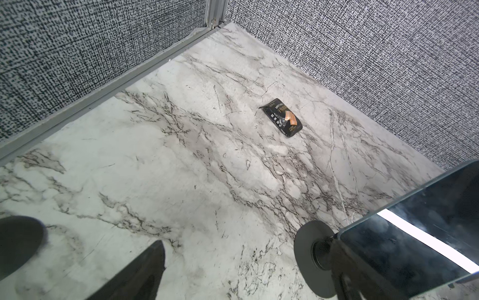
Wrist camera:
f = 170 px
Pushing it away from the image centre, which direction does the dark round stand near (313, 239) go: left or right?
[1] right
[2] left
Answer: 1
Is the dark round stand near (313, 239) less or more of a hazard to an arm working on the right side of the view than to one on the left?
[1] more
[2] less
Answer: 1
